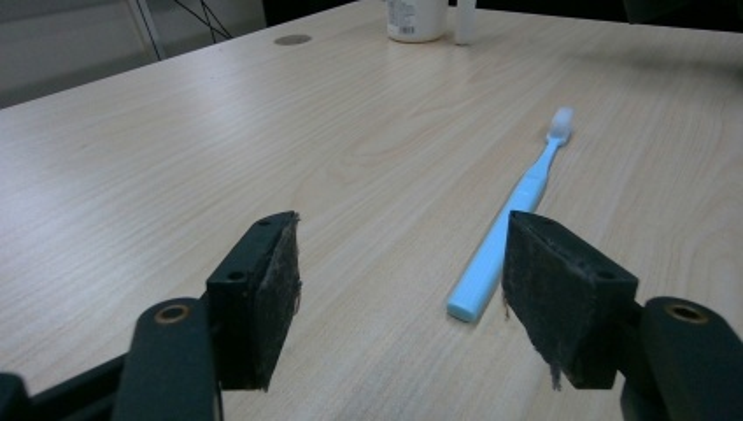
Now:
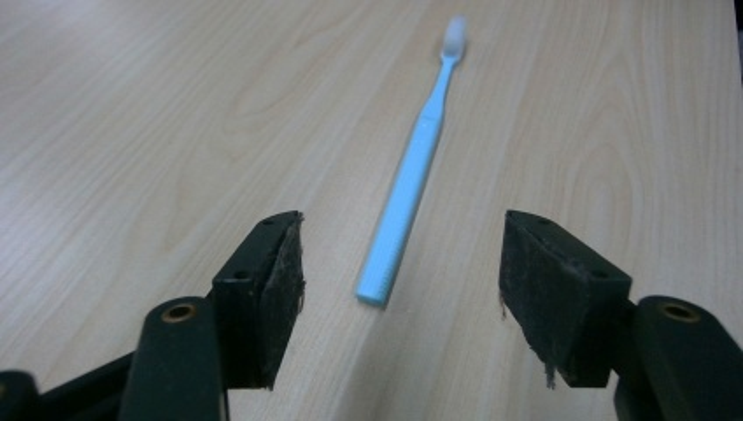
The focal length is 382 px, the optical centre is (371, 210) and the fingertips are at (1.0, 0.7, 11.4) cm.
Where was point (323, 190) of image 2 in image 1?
[424, 218]
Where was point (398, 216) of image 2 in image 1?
[498, 248]
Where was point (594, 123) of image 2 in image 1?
[713, 210]
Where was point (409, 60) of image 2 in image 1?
[515, 137]
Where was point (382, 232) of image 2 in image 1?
[480, 258]
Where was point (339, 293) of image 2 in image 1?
[428, 304]
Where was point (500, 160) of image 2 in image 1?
[605, 224]
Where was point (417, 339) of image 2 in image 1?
[509, 363]
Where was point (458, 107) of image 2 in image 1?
[561, 177]
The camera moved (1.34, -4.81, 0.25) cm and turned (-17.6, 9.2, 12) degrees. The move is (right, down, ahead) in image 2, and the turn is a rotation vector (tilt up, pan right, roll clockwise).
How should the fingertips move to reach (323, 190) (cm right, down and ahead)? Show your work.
Same point in image 1: (424, 218)
Lens distortion: small
With the camera's turn undone = (424, 218) rotated by (17.6, -9.2, -12) degrees = (351, 93)
Disparity in y = 93 - 190 = -97 px
Pixels from centre = 93 - 210 = -117 px
Depth = (focal length * move down - pixels from centre * move ahead) / disparity = (382 * (-4.81) - (-117) * 0.25) / (-97) = (-1837.42 - (-29.25)) / (-97) = -1808.17 / (-97) = 18.6 cm
Right of the camera = (x - centre x) * depth / focal length = (323 - 371) * 18.6 / 382 = -2.3 cm
Down from the camera = (y - centre y) * depth / focal length = (190 - 210) * 18.6 / 382 = -1.0 cm
Offset = (right, down, depth) - fingertips = (-2.3, -1.0, 18.6) - (1.0, 0.7, 11.4) = (-3.3, -1.7, 7.2) cm
If I closed now, would that point be between the fingertips? no
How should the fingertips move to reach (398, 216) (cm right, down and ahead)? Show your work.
Same point in image 1: (498, 248)
Lens distortion: small
With the camera's turn undone = (498, 248) rotated by (17.6, -9.2, -12) degrees = (428, 110)
Disparity in y = 110 - 216 = -106 px
Pixels from centre = 110 - 210 = -100 px
Depth = (focal length * move down - pixels from centre * move ahead) / disparity = (382 * (-4.81) - (-100) * 0.25) / (-106) = (-1837.42 - (-25)) / (-106) = -1812.42 / (-106) = 17.1 cm
Right of the camera = (x - centre x) * depth / focal length = (398 - 371) * 17.1 / 382 = 1.2 cm
Down from the camera = (y - centre y) * depth / focal length = (216 - 210) * 17.1 / 382 = 0.3 cm
Offset = (right, down, depth) - fingertips = (1.2, 0.3, 17.1) - (1.0, 0.7, 11.4) = (0.2, -0.4, 5.7) cm
If I closed now, would that point be between the fingertips? no
